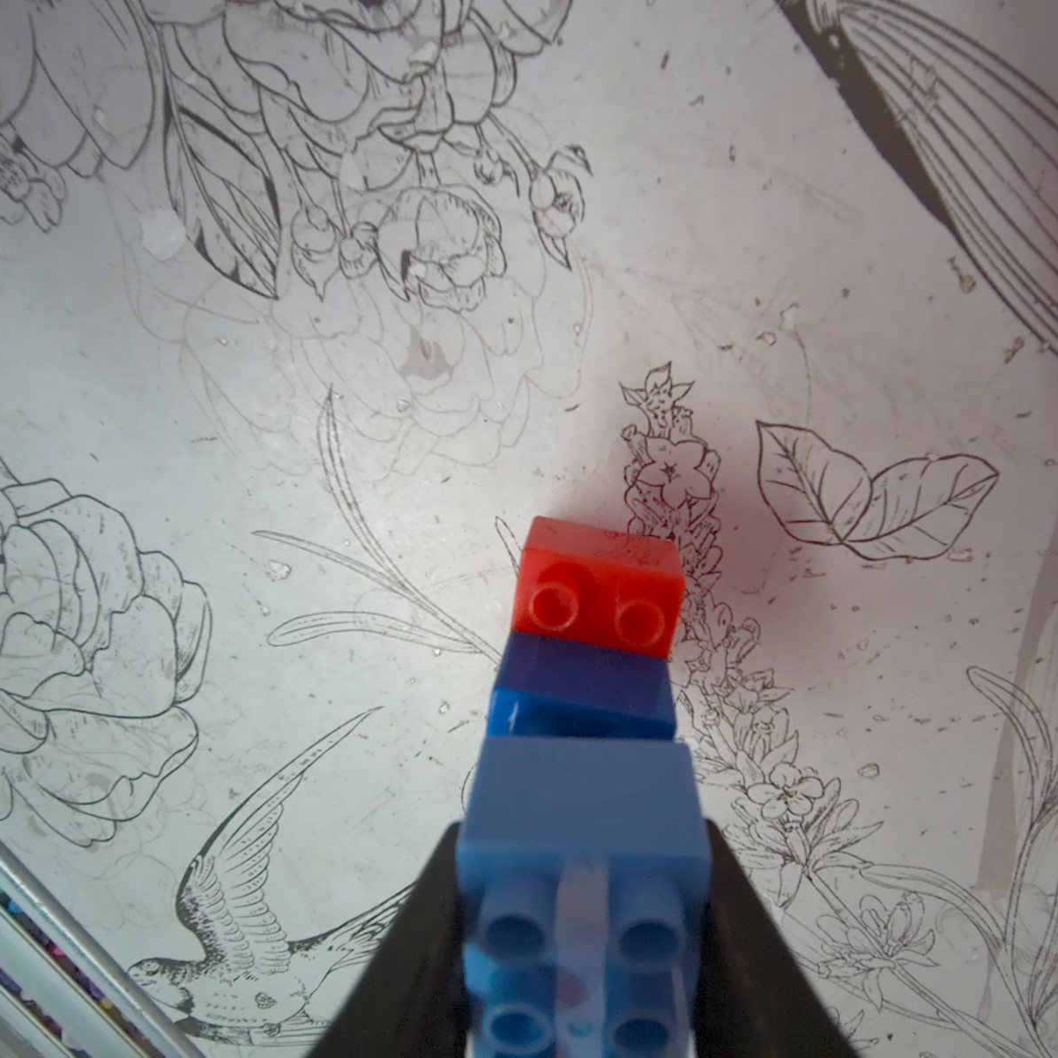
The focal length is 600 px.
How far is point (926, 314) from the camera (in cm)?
15.0
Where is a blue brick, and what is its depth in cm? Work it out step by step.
Position in the image: (568, 689)
Edge pixels: (494, 683), (670, 688)
Apparent size = √((670 − 494)² + (688 − 683)²) = 176 px
Physical size ≈ 3.1 cm
Distance from the camera = focal length × physical size / apparent size = 600 × 3.1 / 176 = 10.6 cm
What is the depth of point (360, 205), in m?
0.148
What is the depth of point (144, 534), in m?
0.177
